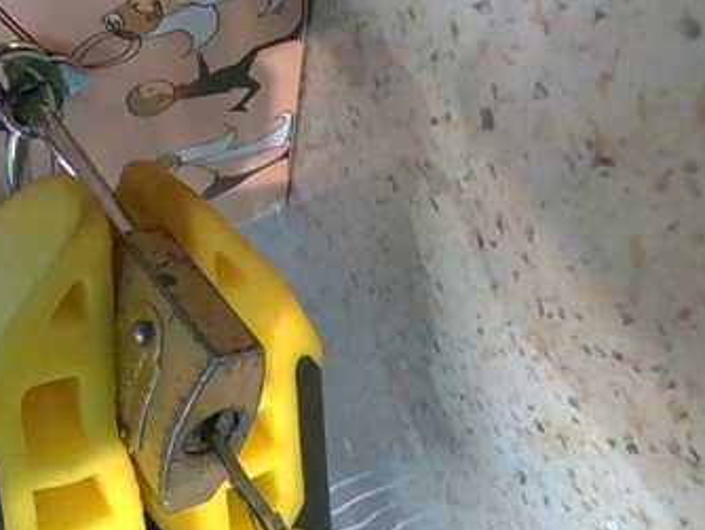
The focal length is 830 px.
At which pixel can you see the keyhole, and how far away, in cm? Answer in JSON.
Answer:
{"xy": [212, 423], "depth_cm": 10.4}

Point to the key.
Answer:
(262,509)

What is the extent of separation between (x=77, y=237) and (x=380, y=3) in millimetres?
60

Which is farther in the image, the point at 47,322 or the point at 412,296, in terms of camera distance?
the point at 412,296

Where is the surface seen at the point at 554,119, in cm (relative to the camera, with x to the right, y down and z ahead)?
(2.3, -1.6, 9.6)

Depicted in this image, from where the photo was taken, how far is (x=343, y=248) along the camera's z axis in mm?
212

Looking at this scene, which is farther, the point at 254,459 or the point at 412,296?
the point at 412,296

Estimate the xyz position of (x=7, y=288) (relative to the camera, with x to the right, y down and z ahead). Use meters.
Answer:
(-0.044, 0.003, 0.102)

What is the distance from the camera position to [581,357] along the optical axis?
112 millimetres

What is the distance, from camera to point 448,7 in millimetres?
110

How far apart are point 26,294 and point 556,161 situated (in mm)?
66

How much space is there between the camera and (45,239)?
0.104 m

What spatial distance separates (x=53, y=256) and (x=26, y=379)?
0.016 m

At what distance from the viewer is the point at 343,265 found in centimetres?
21.8

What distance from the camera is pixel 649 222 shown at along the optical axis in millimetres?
87

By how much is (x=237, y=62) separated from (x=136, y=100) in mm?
21

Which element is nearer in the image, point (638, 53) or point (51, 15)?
point (638, 53)

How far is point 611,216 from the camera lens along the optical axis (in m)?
0.093

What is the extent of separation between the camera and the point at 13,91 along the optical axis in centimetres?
13.1
